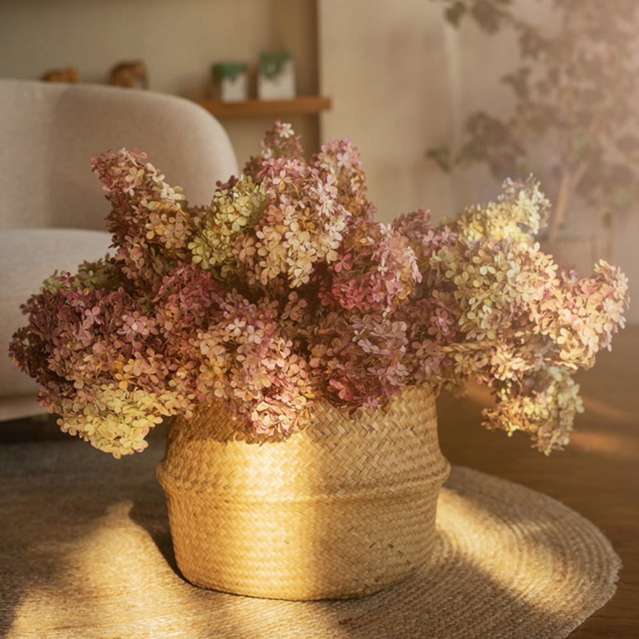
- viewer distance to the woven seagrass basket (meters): 1.193
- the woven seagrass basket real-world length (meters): 0.302
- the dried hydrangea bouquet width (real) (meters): 0.618
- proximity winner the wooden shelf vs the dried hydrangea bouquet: dried hydrangea bouquet
